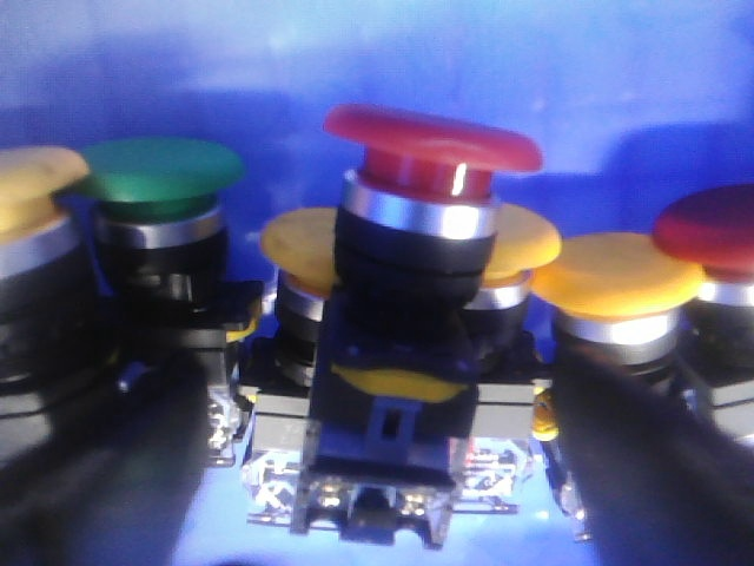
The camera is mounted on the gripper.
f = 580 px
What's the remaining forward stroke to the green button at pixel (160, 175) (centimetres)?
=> 1.5 cm
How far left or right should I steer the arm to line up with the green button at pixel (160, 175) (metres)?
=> left by 0.042 m
